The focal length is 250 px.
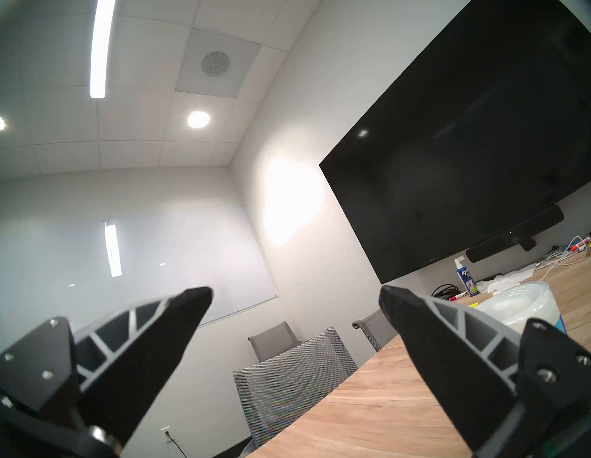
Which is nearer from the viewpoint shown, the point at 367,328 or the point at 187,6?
the point at 367,328

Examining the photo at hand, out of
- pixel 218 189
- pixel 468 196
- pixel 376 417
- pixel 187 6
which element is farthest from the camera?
pixel 218 189

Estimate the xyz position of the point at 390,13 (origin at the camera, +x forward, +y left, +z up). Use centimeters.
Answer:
(131.5, -58.6, 132.3)

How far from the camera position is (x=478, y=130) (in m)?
1.02

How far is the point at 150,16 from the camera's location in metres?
1.35

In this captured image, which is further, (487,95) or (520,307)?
(487,95)

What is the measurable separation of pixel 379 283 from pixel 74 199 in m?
2.85

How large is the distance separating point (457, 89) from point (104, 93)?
2280mm

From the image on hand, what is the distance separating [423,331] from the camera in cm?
8.2

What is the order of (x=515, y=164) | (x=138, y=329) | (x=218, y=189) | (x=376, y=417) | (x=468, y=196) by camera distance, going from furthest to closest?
(x=218, y=189), (x=468, y=196), (x=515, y=164), (x=376, y=417), (x=138, y=329)

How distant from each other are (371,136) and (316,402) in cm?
138.1

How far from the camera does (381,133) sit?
1.41 m

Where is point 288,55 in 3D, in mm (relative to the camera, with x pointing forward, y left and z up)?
(2081, 61, 1540)

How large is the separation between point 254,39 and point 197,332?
2.57m

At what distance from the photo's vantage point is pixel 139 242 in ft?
7.60

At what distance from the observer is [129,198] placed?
96.42 inches

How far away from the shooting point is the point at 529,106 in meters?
0.83

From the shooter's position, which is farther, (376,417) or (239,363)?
(239,363)

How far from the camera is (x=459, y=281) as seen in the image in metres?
1.33

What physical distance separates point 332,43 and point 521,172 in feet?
5.06

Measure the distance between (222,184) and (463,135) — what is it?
8.697 ft

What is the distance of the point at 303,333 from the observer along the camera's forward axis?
2546 mm

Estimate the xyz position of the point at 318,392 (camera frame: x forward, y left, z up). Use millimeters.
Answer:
(899, -86, -613)
